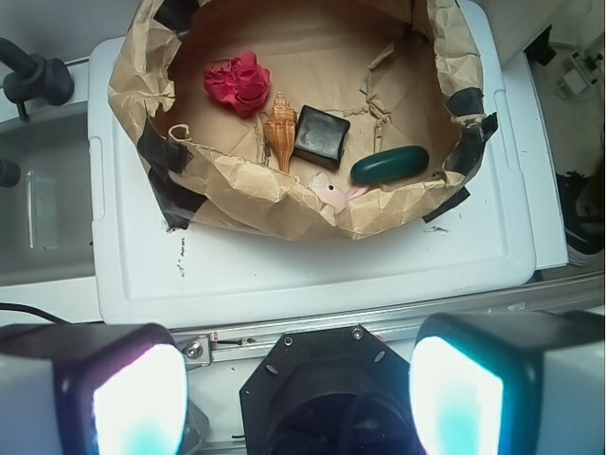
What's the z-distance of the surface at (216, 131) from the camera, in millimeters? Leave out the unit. 307
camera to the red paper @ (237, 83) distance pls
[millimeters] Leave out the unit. 287
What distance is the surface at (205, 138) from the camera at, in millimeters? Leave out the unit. 307
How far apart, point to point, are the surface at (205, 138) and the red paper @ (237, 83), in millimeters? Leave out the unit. 60
